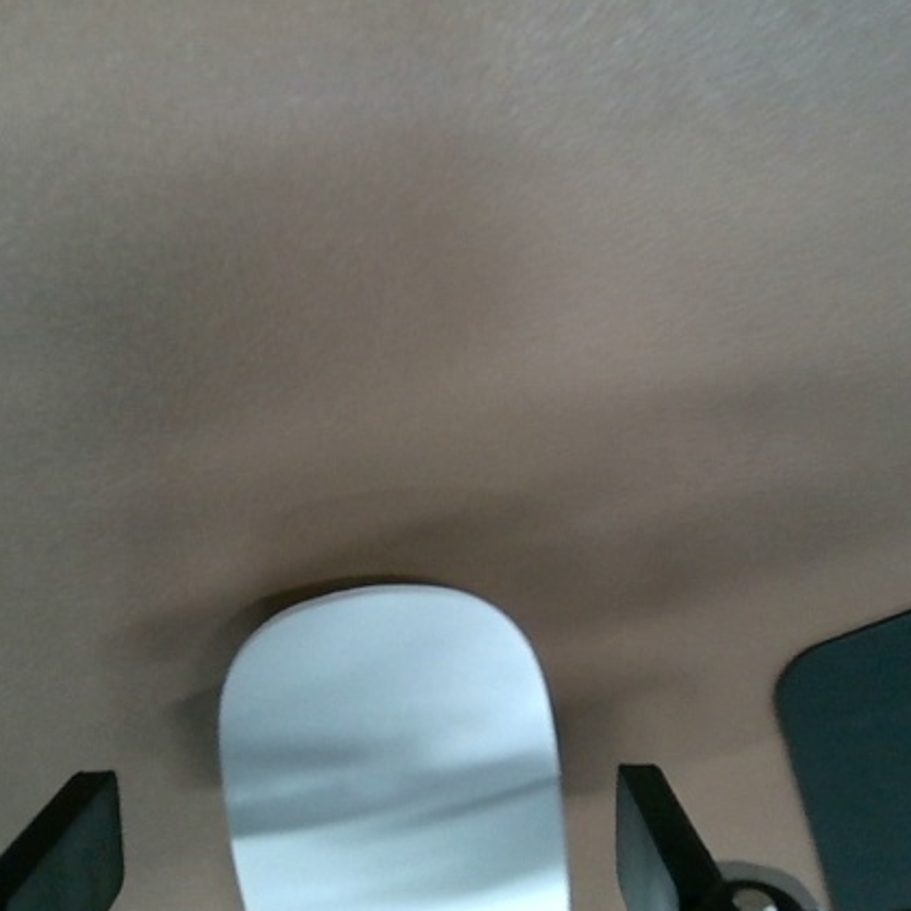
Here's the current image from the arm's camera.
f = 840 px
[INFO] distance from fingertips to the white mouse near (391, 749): 22 mm
